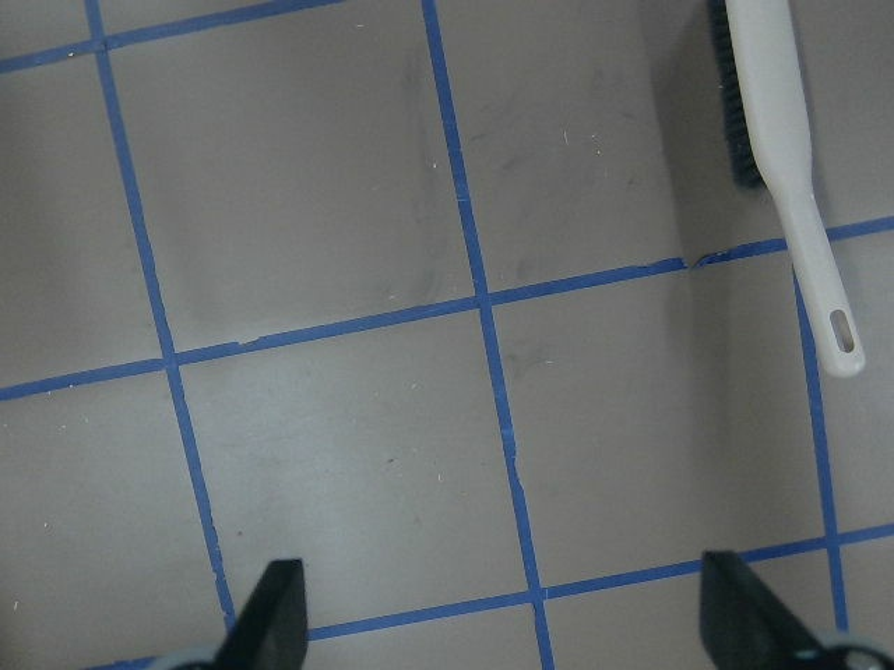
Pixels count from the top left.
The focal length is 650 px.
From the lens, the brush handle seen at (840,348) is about 40.6 cm away.
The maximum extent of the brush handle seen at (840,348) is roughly 12.4 cm.
